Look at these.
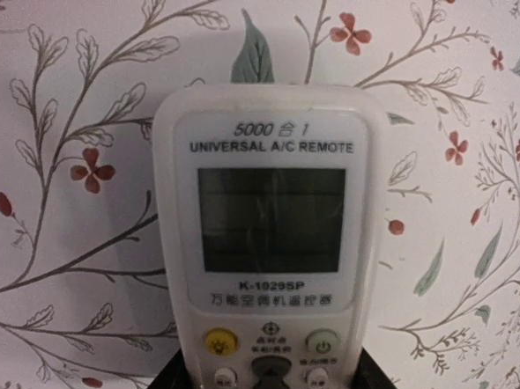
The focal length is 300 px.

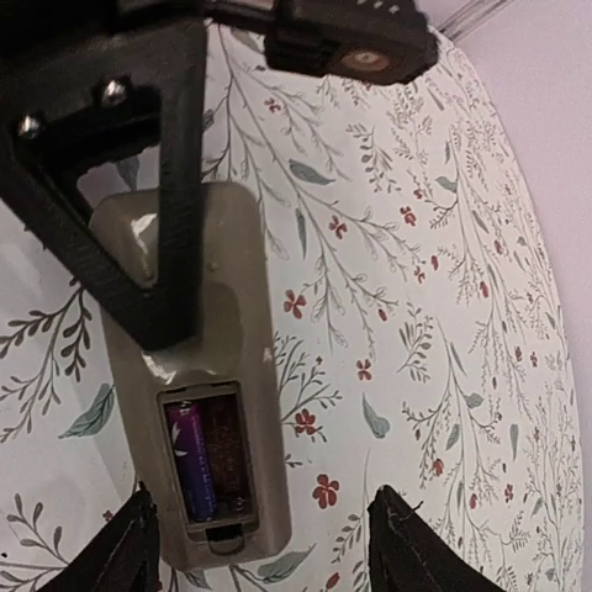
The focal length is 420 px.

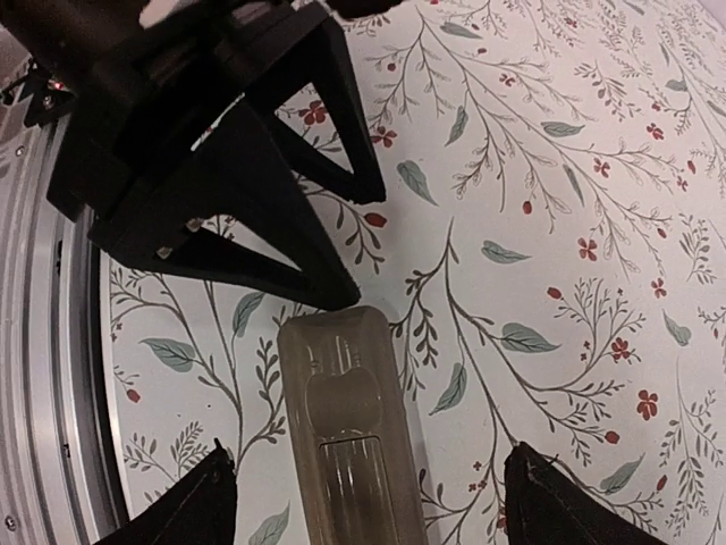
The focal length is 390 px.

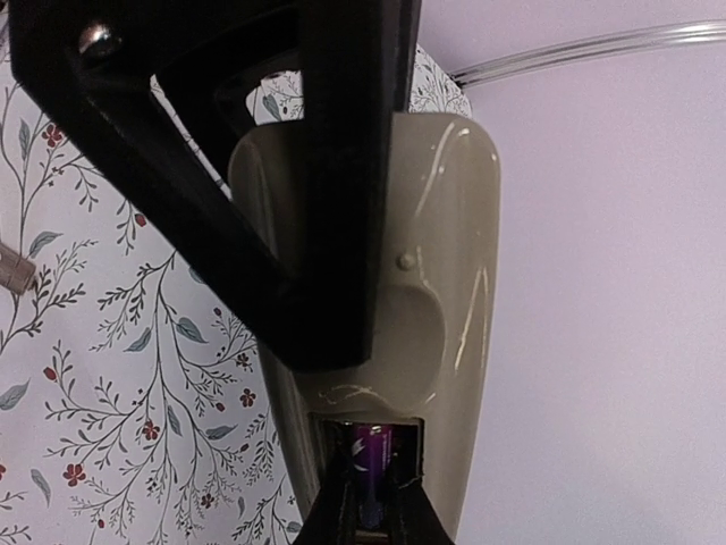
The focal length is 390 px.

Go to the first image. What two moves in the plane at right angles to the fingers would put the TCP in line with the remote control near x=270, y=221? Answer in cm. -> left by 0; up by 6
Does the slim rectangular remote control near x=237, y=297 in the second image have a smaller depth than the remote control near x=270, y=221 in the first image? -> nope
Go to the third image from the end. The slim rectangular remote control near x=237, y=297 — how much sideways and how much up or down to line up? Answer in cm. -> left by 1; up by 4
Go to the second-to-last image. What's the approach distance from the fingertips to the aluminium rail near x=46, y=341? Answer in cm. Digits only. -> 8
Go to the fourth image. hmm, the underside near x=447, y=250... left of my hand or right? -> right
